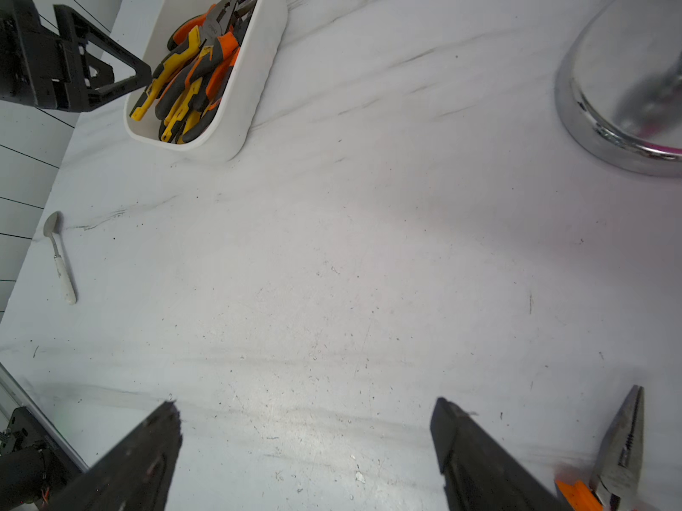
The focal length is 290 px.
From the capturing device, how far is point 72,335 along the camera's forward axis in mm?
388

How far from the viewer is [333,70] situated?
1.105 feet

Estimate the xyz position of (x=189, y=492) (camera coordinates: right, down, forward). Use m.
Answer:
(-0.169, 0.247, 0.299)

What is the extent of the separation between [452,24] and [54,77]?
365mm

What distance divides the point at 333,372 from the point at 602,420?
19.9 centimetres

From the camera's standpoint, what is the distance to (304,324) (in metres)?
0.29

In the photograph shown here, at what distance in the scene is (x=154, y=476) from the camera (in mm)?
74

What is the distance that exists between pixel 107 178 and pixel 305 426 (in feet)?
1.52

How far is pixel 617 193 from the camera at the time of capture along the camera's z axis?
0.25 metres

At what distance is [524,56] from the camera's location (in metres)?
0.28

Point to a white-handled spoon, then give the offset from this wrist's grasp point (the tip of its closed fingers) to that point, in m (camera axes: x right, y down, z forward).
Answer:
[58,256], offset (-0.450, -0.049, 0.319)

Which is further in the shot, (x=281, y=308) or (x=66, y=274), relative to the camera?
(x=66, y=274)

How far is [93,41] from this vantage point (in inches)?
7.91

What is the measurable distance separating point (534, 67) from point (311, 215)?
0.24 m

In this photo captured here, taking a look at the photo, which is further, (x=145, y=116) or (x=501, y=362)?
(x=145, y=116)

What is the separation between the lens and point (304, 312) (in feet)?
0.97

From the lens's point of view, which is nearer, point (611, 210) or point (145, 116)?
point (611, 210)

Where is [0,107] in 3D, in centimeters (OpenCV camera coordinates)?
(-57.7, -23.5, 41.8)
